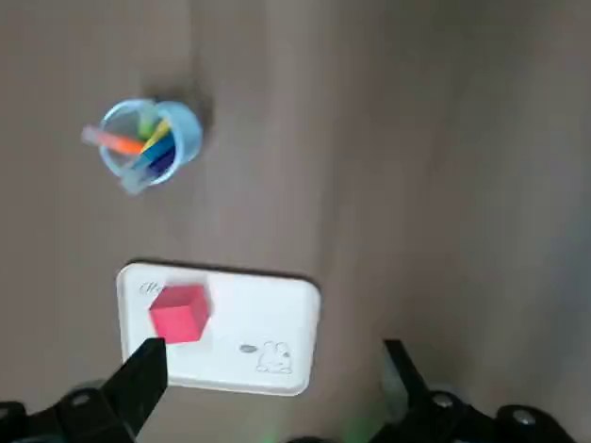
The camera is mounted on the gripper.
The camera sees the red foam block near (178, 313) at a depth of 19.8 inches.
Comparing how far the spot at (123, 33) and the spot at (447, 432) are from the camera, the farther is the spot at (123, 33).
The spot at (374, 128) and the red foam block near (178, 313) sit about 14.3 inches from each other.
Looking at the spot at (537, 336) and the spot at (374, 128), the camera sits closer to the spot at (374, 128).
Measured from the camera, the spot at (552, 158) is 19.0 inches away.
From where the picture was taken, the spot at (231, 345) is about 23.3 inches away.
Measured point to point, the spot at (447, 432) and the spot at (231, 345) are 21.7 inches apart.
The 3D distance between the spot at (552, 158) and the spot at (123, 33) comes to 22.6 inches.
